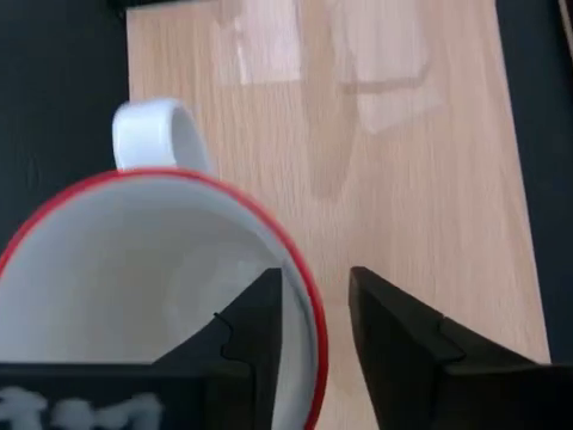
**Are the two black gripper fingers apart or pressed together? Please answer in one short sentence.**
The two black gripper fingers are apart.

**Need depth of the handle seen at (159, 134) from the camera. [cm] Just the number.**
11.1

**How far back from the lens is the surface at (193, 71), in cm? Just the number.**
20.4

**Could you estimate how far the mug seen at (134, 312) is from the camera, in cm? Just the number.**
13.5

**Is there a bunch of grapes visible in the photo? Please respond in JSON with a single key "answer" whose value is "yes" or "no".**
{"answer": "no"}

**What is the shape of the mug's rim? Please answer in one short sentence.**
The rim of the mug is round.

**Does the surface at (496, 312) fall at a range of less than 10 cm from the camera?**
no

